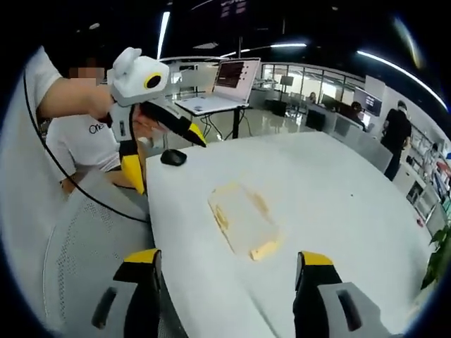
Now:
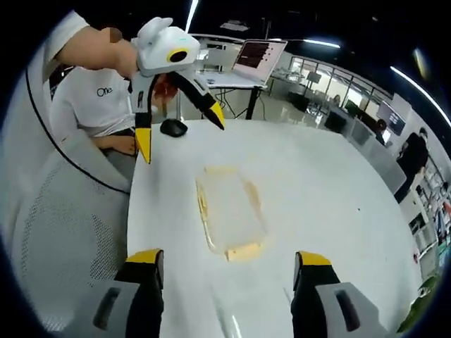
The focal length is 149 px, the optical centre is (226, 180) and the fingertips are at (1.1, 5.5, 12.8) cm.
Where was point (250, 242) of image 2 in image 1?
[267, 241]
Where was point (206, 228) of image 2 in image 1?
[228, 238]
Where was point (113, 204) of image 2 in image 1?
[138, 233]
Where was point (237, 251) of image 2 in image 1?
[259, 250]
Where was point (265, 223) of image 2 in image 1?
[275, 224]
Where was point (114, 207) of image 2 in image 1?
[139, 235]
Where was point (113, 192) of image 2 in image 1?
[135, 222]
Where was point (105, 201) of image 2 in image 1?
[130, 231]
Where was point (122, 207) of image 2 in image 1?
[147, 234]
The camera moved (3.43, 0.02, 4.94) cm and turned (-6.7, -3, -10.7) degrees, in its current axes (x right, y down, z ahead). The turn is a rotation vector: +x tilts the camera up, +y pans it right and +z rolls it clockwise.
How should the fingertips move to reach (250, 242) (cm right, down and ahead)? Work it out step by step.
Match in image 1: (267, 241)
Lens distortion: too large to triangulate
Estimated depth ~ 23.1 cm
Right of the camera ~ 4.0 cm
Down from the camera ~ 10.4 cm
Offset = (right, down, depth) - fingertips = (4.0, 10.4, 23.1) - (1.1, 5.5, 12.8) = (2.9, 4.9, 10.3) cm
Is that point where the fingertips would close? no
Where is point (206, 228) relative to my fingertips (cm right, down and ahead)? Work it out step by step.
Match in image 1: (228, 238)
Lens distortion: small
With the camera's turn undone = (228, 238) rotated by (6.7, 3, 10.7) degrees = (227, 219)
Parallax in x = 227 - 206 = 21 px
Pixels from centre = 227 - 226 = 1 px
Depth = (focal length * move right - pixels from centre * move ahead) / parallax = (149 * 3.43 - 1 * 4.94) / 21 = (511.07 - 4.94) / 21 = 506.13 / 21 = 24.1 cm
Right of the camera ~ -3.4 cm
Down from the camera ~ 8.2 cm
Offset = (right, down, depth) - fingertips = (-3.4, 8.2, 24.1) - (1.1, 5.5, 12.8) = (-4.5, 2.7, 11.3) cm
Is that point where the fingertips would close? no
